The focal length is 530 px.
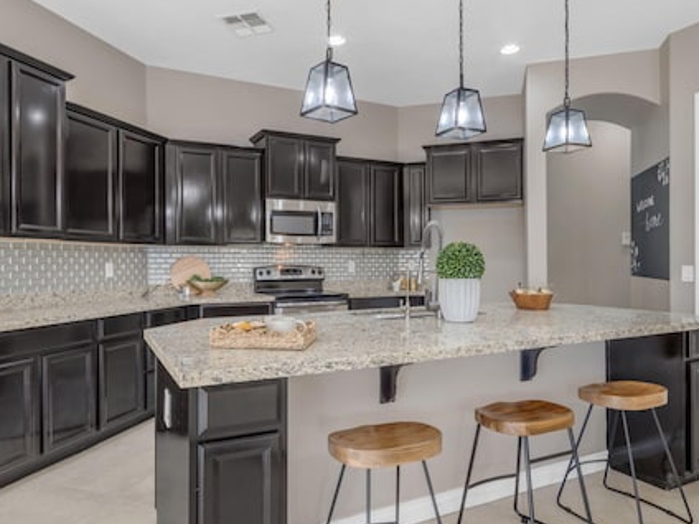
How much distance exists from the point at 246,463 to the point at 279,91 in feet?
15.5

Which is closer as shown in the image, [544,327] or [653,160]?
[544,327]

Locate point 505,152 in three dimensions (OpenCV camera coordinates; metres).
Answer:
(1.60, -1.13, 5.51)

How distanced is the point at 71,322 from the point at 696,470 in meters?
3.64

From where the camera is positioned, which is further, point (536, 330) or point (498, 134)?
point (498, 134)

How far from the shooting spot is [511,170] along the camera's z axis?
5483 millimetres

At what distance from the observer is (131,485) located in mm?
2935

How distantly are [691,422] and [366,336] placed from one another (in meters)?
1.97

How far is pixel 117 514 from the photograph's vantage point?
8.49ft

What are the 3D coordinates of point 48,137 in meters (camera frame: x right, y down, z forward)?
(-1.90, -0.79, 3.26)

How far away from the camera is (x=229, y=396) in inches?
60.9

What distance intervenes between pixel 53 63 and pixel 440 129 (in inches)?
116

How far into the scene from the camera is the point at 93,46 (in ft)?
14.0

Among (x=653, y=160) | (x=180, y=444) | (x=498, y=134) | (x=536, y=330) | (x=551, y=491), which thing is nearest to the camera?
(x=180, y=444)

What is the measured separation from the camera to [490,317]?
8.83 feet

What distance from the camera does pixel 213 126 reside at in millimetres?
5254

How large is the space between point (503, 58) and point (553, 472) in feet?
11.9

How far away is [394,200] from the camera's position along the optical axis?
6.00 m

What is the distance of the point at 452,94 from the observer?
2966mm

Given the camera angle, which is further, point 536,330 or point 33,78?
point 33,78

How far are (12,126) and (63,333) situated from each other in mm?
1259

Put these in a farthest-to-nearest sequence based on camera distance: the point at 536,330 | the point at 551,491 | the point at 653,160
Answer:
the point at 653,160, the point at 551,491, the point at 536,330

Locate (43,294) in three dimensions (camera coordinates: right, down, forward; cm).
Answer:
(-223, 23, 375)
